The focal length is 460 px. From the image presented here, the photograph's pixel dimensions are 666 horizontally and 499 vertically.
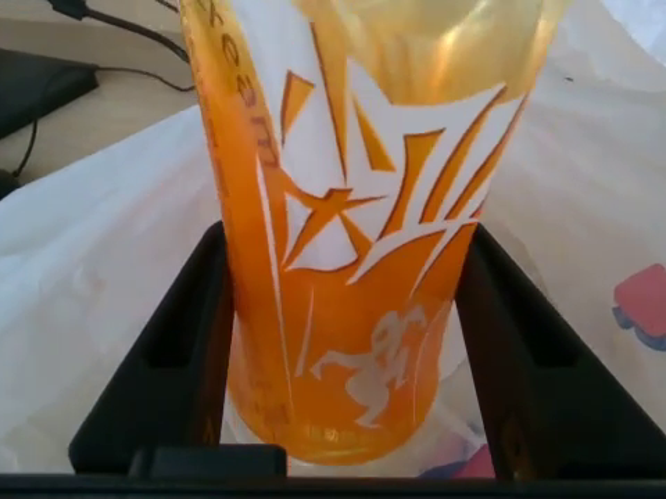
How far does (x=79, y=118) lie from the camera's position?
29.6 centimetres

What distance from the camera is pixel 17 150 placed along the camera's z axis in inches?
10.65

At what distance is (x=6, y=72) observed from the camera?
1.074ft

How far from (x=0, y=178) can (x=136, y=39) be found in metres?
0.21

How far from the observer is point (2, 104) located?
0.29 metres

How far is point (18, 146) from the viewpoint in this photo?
10.75 inches

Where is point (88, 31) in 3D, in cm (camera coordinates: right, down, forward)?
(-22.2, -19.8, 40.0)

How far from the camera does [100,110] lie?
30.4 cm

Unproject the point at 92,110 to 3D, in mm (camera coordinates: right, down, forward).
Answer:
(-166, -96, 304)

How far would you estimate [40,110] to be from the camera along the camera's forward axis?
0.30m

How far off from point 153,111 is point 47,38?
181 mm

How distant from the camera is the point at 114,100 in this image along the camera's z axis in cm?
31.3

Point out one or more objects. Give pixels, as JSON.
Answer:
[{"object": "orange bottle", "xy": [355, 277]}, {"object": "shopping bag", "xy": [50, 277]}]
